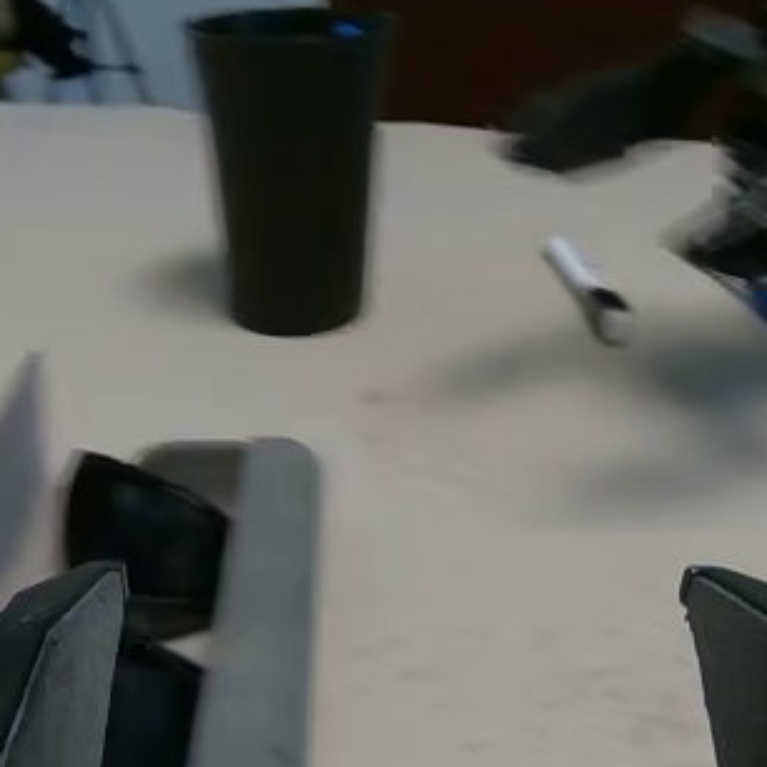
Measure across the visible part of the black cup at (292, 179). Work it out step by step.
Real size ≈ 13.2 cm
Endpoints: (292, 8), (292, 334)
Size in the image = 334 - 8 = 326 px
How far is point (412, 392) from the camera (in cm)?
36.1
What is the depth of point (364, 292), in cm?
41.5
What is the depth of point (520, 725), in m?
0.22
